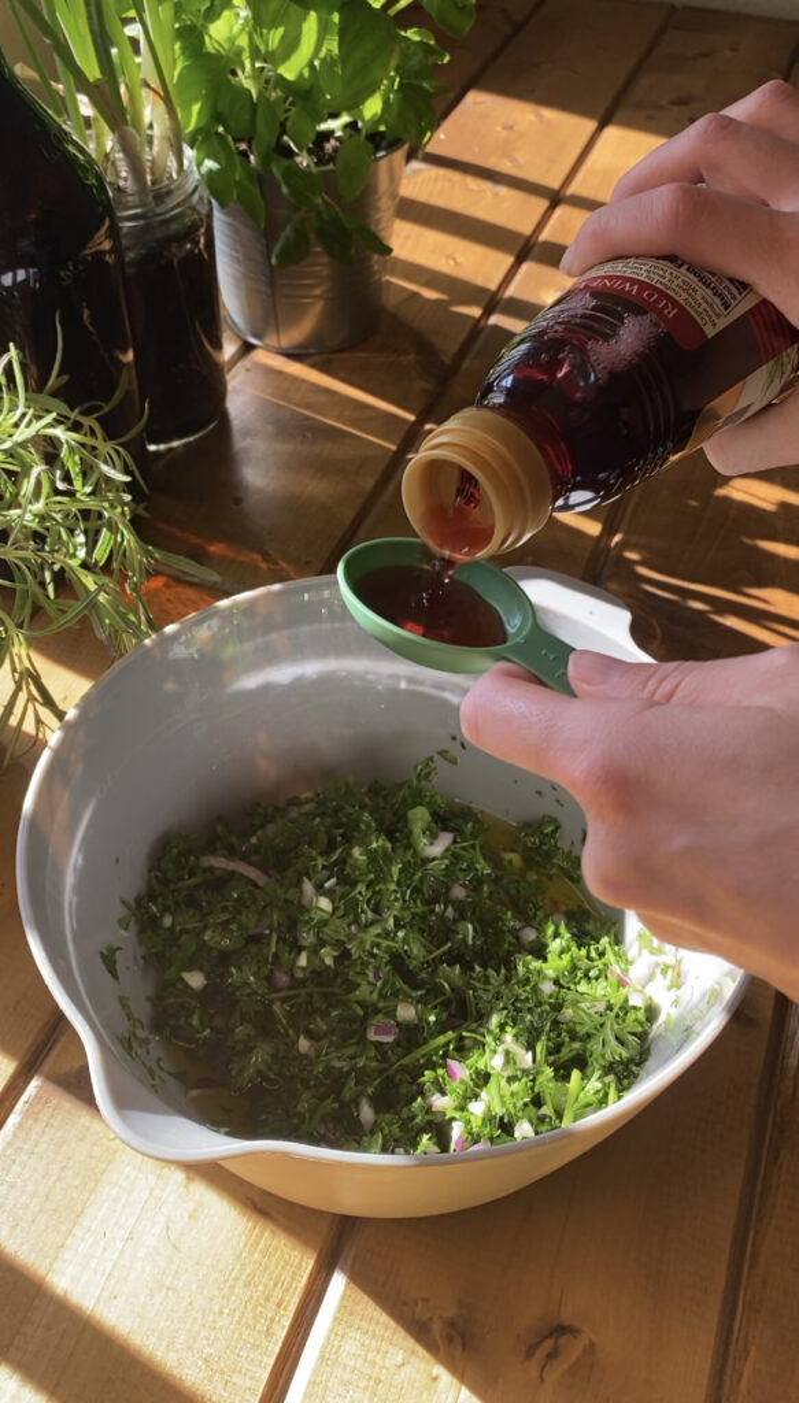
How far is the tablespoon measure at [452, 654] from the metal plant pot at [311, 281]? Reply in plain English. The straight-line distance between the tablespoon measure at [452, 654] and the metal plant pot at [311, 281] is 286 millimeters.
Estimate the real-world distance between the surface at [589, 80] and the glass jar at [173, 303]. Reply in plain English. In the real scene, the surface at [589, 80] and the glass jar at [173, 303] are separated by 384 millimeters, point to point.
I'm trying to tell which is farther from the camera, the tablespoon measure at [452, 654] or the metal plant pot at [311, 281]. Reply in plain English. Of the tablespoon measure at [452, 654] and the metal plant pot at [311, 281], the one farther from the camera is the metal plant pot.
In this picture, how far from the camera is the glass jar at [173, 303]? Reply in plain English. The z-distance from the camera to the glass jar at [173, 303] is 720 millimeters.
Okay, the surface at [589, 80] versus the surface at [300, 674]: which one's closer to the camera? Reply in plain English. Of the surface at [589, 80] and the surface at [300, 674], nearest the camera position is the surface at [300, 674].
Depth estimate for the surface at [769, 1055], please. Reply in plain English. Seen from the camera, the surface at [769, 1055] lies at a depth of 593 millimeters.
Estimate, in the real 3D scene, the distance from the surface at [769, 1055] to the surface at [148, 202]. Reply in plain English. The distance from the surface at [769, 1055] to the surface at [148, 202] is 370 millimeters.
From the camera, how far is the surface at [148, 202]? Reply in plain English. The distance between the lens and the surface at [148, 202] is 693 millimeters.
